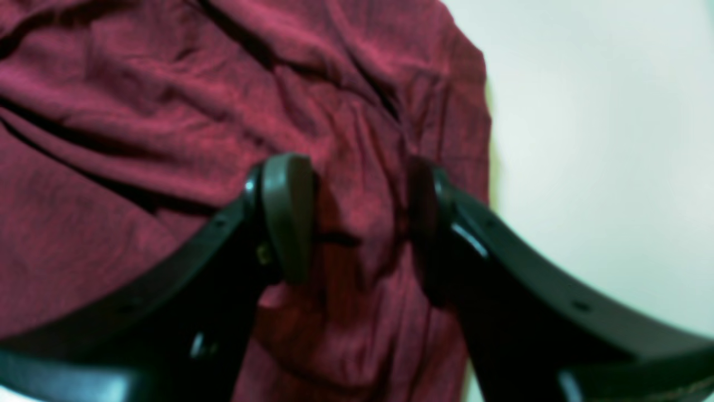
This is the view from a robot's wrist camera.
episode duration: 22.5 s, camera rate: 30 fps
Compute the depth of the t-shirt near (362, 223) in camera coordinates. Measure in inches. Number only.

4.5

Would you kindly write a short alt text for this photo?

A close-up of wrinkled dark red cloth on a pale surface, with two dark gripper fingers reaching in from the bottom.

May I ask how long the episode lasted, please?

The episode lasted 22.5 seconds.

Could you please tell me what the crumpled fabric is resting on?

The crumpled fabric is resting on a plain, pale surface.

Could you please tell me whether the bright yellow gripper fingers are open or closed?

The gripper fingers are actually dark rather than bright yellow, and they appear to be open, with a gap between their tips.

